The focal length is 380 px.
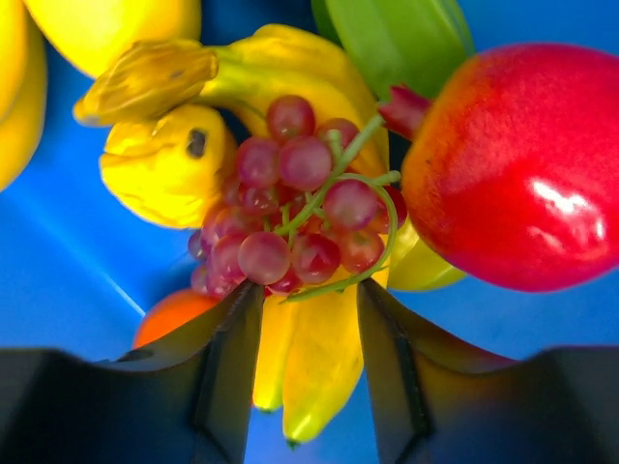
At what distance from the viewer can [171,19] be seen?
146 millimetres

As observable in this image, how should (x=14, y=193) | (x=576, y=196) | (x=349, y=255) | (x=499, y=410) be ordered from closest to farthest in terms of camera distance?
(x=499, y=410) < (x=576, y=196) < (x=349, y=255) < (x=14, y=193)

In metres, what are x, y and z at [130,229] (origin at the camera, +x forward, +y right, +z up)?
(0.228, -0.111, 0.004)

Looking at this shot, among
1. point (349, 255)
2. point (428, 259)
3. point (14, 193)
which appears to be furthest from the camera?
point (14, 193)

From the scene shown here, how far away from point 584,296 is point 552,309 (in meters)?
0.01

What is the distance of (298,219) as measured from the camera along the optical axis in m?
0.13

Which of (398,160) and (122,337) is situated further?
(122,337)

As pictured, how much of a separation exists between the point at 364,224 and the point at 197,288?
118 mm

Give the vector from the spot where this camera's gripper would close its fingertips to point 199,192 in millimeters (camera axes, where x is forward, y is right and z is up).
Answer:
(2, -44, 37)

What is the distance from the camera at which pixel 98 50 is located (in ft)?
0.47

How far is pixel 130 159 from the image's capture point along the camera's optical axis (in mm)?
157

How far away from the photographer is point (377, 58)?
14.3 centimetres

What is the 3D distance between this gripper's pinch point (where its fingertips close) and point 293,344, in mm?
37

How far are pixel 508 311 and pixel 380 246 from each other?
0.252 feet

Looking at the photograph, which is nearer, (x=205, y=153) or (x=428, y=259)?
(x=205, y=153)

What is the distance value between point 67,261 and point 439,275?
0.22 meters

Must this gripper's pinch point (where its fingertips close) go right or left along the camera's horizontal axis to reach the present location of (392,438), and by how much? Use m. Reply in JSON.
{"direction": "right", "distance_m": 0.020}

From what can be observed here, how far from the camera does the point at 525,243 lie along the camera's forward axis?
101 millimetres

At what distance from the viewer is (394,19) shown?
0.14m

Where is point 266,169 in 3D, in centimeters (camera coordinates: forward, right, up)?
(13.0, -1.6, 2.3)

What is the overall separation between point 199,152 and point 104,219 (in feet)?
0.41

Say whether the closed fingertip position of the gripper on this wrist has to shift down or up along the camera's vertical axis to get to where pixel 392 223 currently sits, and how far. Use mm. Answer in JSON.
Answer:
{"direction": "up", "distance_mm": 24}

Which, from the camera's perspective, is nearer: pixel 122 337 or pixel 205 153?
pixel 205 153

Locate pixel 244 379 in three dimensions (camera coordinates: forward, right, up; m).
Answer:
(0.111, -0.020, -0.042)

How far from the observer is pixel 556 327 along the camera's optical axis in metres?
0.15

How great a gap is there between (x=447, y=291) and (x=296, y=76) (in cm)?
12.3

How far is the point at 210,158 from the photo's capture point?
5.48 inches
